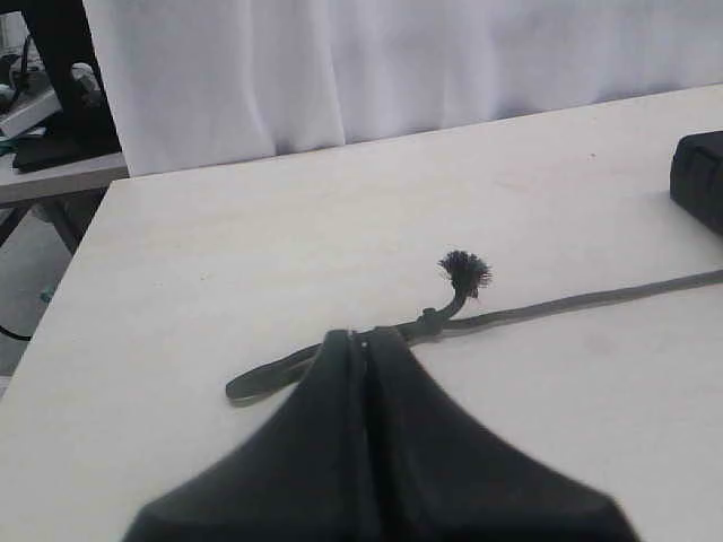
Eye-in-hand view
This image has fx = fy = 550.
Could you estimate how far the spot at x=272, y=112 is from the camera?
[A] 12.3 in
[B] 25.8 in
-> B
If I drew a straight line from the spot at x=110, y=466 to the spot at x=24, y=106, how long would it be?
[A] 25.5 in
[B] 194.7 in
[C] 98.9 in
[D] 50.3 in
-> A
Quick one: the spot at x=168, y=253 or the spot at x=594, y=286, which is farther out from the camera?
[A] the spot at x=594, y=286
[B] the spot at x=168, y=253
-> B
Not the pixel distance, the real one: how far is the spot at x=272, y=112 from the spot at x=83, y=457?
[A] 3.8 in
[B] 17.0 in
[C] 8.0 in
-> B
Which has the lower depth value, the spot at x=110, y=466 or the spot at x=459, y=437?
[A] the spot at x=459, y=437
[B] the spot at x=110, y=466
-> A
